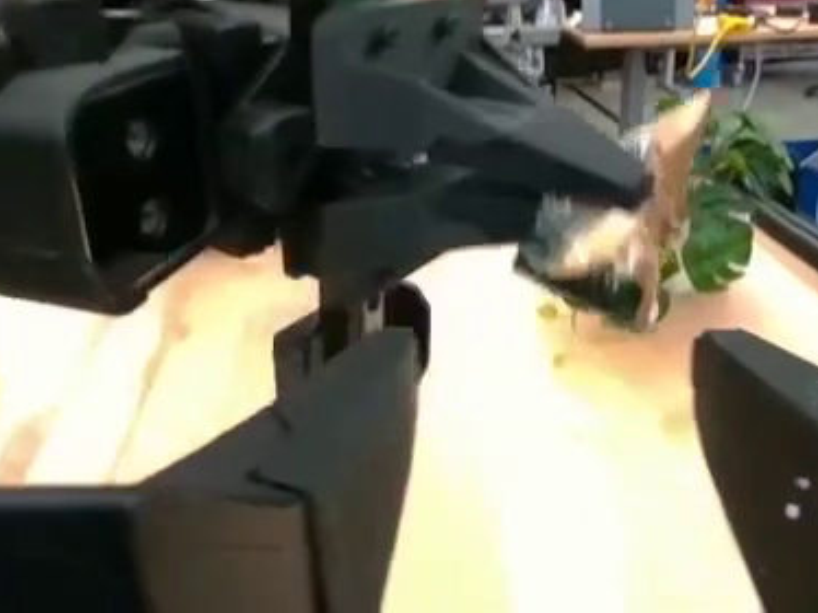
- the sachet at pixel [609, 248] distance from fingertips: 5.0 cm
